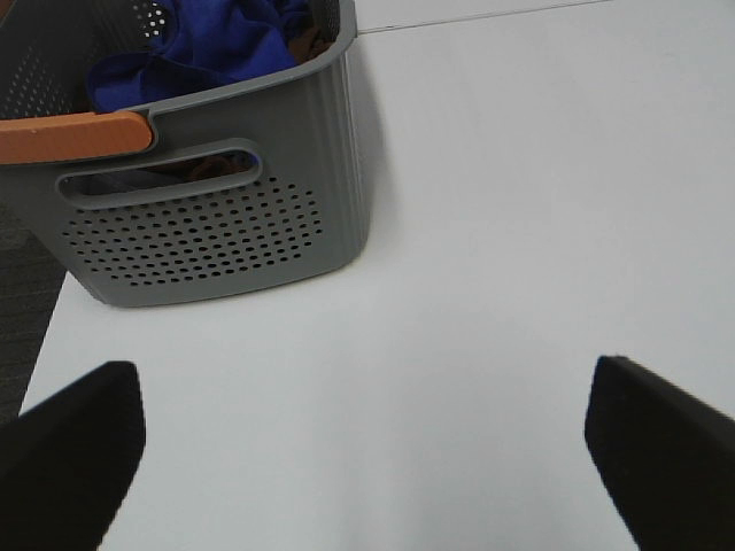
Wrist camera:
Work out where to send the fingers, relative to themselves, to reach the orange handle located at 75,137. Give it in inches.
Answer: left by 5.9 in, up by 0.8 in, forward by 8.1 in
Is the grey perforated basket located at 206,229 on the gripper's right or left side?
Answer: left
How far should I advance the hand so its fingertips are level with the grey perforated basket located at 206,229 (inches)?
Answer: 10.4 in
